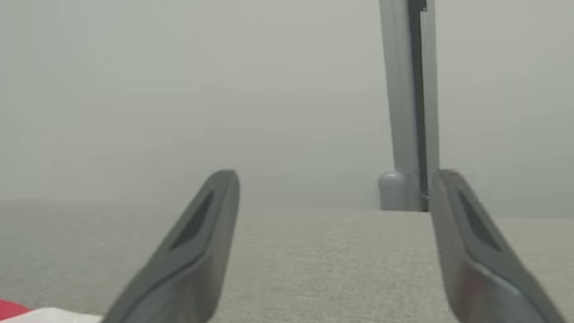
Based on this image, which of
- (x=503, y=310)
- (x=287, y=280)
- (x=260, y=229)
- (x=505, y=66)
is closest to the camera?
(x=503, y=310)

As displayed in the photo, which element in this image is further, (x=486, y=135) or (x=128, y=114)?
(x=128, y=114)

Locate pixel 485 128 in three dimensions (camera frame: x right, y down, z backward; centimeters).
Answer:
(26.7, -4.5, -61.7)

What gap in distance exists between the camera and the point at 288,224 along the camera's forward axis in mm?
385

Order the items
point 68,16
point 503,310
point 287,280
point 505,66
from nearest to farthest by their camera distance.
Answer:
1. point 503,310
2. point 287,280
3. point 505,66
4. point 68,16

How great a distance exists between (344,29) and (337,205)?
28.0cm

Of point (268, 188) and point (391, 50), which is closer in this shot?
point (391, 50)

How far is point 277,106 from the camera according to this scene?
719 mm

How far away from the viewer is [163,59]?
755mm

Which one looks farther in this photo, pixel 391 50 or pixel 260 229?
pixel 391 50

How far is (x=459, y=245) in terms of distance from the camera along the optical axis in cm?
8.5

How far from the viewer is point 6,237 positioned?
0.458 meters

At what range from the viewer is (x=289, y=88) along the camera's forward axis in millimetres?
699

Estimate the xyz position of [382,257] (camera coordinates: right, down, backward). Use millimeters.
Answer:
(65, 65, -321)

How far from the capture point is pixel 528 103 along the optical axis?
581mm

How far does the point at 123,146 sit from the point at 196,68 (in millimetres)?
228

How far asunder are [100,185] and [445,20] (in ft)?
2.281

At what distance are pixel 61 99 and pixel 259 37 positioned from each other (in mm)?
417

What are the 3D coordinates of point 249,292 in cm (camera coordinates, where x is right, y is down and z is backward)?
(-2.4, 8.3, -30.6)

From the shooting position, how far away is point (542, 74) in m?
0.560

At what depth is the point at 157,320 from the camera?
75mm

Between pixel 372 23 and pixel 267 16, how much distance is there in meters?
0.150

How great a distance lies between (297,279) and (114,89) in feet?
2.036
